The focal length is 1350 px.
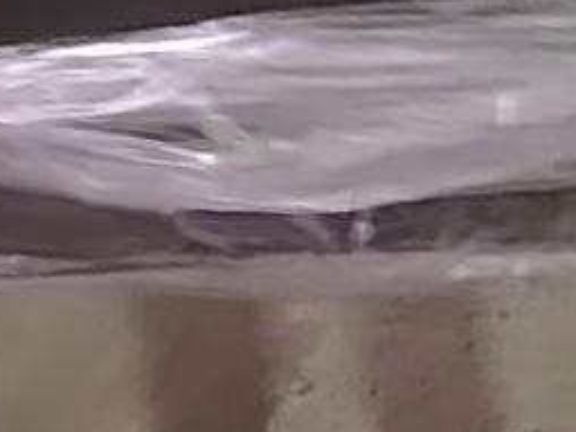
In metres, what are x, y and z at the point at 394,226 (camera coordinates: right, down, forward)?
(0.035, 0.003, 0.443)

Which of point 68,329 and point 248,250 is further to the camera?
point 68,329

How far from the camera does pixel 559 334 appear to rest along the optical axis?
4.357ft

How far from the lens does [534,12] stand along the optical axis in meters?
0.419

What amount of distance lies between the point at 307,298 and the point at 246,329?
10.3 cm

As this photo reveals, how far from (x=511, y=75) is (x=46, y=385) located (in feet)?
3.109

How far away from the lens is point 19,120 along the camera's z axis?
0.422 meters

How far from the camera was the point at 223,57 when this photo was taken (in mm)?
421

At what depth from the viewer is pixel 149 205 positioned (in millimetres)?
435

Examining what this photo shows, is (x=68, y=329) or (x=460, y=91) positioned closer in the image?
(x=460, y=91)

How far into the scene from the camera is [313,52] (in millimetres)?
423

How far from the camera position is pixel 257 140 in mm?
424

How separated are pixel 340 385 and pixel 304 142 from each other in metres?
0.867

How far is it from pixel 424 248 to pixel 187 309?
0.945 m

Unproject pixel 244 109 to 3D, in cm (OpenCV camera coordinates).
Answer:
(-1.4, -3.4, 42.2)

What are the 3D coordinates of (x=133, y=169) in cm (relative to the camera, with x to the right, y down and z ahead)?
(-4.9, -1.5, 42.8)

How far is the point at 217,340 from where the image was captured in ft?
4.549

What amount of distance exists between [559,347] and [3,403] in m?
0.538

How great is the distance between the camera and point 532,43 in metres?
0.420

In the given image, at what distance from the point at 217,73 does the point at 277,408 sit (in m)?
0.895

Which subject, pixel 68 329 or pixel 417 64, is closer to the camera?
pixel 417 64
